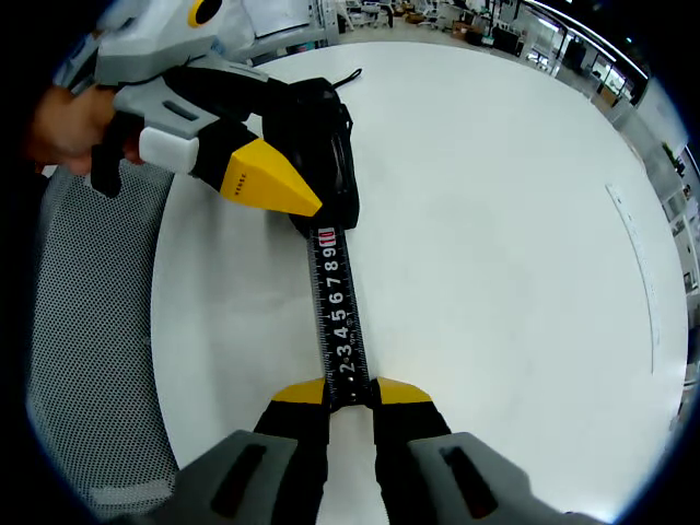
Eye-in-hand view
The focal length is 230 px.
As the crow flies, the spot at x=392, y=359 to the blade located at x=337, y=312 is 4.4 cm.
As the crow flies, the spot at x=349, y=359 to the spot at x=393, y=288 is 5.3 cm.
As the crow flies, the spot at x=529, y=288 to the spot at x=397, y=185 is 13.0 cm.
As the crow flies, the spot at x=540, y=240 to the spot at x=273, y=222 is 21.9 cm.
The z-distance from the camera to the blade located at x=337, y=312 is 12.3 cm.
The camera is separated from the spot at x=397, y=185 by 16.8 cm.
